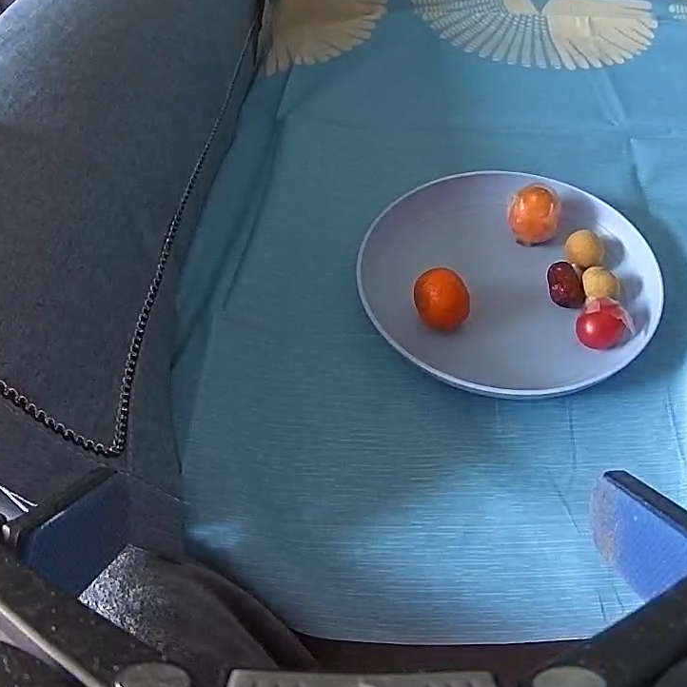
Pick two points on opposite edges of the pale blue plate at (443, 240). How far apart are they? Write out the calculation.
Actual span ≈ 19.0 cm
Edges: (356, 266), (663, 303)
Apparent span = √((663 - 356)² + (303 - 266)²) = 309 px
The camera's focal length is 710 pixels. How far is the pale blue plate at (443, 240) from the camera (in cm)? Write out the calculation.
Depth = focal length × actual span / apparent span = 710 × 19.0 / 309 = 43.7 cm
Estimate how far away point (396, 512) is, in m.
0.349
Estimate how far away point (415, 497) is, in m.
0.353
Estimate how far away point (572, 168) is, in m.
0.525
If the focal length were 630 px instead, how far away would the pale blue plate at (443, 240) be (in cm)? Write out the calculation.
Depth = focal length × actual span / apparent span = 630 × 19.0 / 309 = 38.7 cm
